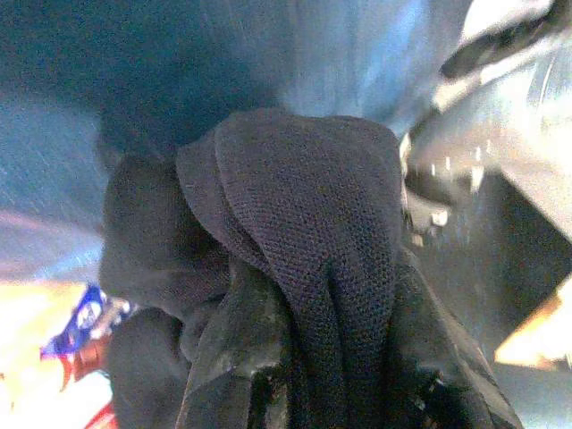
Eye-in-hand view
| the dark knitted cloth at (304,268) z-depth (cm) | 6.1 |
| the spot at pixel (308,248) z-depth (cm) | 6.1 |
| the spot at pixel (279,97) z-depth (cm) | 20.5 |
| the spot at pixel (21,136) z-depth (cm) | 12.1 |
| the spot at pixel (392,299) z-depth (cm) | 6.3 |
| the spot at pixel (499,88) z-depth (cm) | 30.4 |
